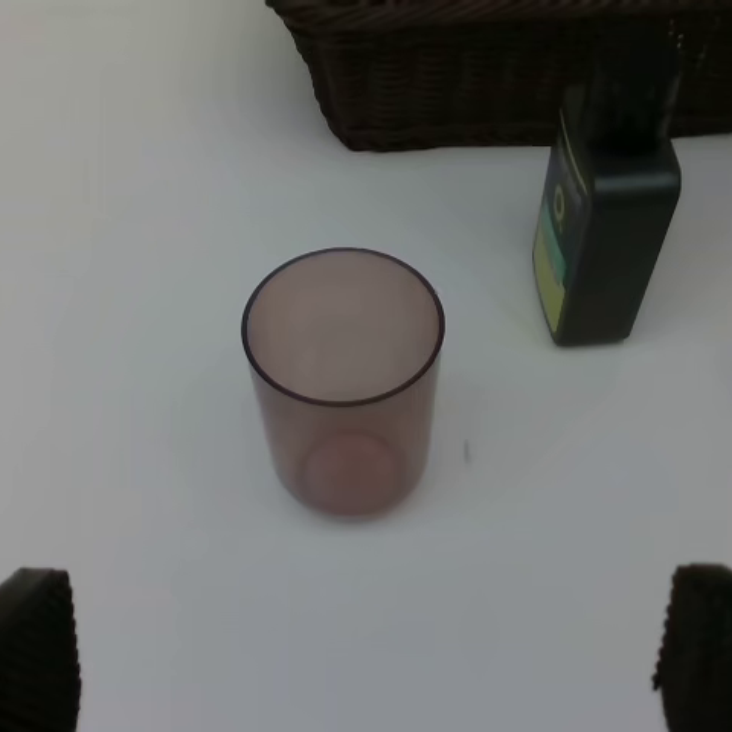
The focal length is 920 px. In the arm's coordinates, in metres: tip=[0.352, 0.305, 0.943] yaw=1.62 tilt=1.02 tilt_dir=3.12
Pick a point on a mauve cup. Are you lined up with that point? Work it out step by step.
Mauve cup: pixel (345, 324)
Going straight down, the gripper lands: below the image
Gap right in the image ≈ 0.018 m
Gap up in the image ≈ 0.177 m
Image right, in the arm's axes = (cos(yaw), sin(yaw)) = (cos(1.62), sin(1.62)) = (-0.049, 0.999)
Image up, in the arm's axes = (-sin(yaw), cos(yaw)) = (-0.999, -0.049)
Move = gap right · image right + gap up · image up = 0.018 · (-0.049, 0.999) + 0.177 · (-0.999, -0.049) = (-0.178, 0.009) m
Target = tip + move = (0.352, 0.305) + (-0.178, 0.009) = (0.174, 0.314) m
Length of the move = √((-0.178)² + 0.009²) = 0.178 m
Lined up (within 0.02 m)? 0.178 ≥ 0.02, so no
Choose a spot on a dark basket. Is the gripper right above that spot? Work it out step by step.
Dark basket: pixel (414, 75)
Going straight down, the gripper lands: below the image
Gap right in the image ≈ 0.056 m
Gap up in the image ≈ 0.349 m
Image right, in the arm's axes = (cos(yaw), sin(yaw)) = (cos(1.62), sin(1.62)) = (-0.049, 0.999)
Image up, in the arm's axes = (-sin(yaw), cos(yaw)) = (-0.999, -0.049)
Move = gap right · image right + gap up · image up = 0.056 · (-0.049, 0.999) + 0.349 · (-0.999, -0.049) = (-0.351, 0.039) m
Target = tip + move = (0.352, 0.305) + (-0.351, 0.039) = (0.001, 0.344) m
Length of the move = √((-0.351)² + 0.039²) = 0.353 m
Lined up (within 0.02 m)? 0.353 ≥ 0.02, so no
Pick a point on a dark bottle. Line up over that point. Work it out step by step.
Dark bottle: pixel (613, 174)
Going straight down, the gripper lands: below the image
Gap right in the image ≈ 0.116 m
Gap up in the image ≈ 0.219 m
Image right, in the arm's axes = (cos(yaw), sin(yaw)) = (cos(1.62), sin(1.62)) = (-0.049, 0.999)
Image up, in the arm's axes = (-sin(yaw), cos(yaw)) = (-0.999, -0.049)
Move = gap right · image right + gap up · image up = 0.116 · (-0.049, 0.999) + 0.219 · (-0.999, -0.049) = (-0.224, 0.105) m
Target = tip + move = (0.352, 0.305) + (-0.224, 0.105) = (0.128, 0.410) m
Length of the move = √((-0.224)² + 0.105²) = 0.247 m
Lined up before moving (within 0.02 m)? 0.247 ≥ 0.02, so no
